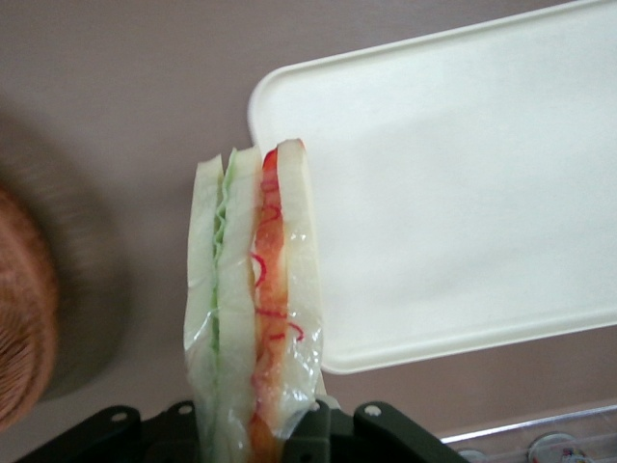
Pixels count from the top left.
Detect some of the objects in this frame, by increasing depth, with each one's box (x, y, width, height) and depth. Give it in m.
1. brown wicker basket: [0, 187, 59, 244]; 0.268 m
2. white tray: [249, 1, 368, 372]; 0.301 m

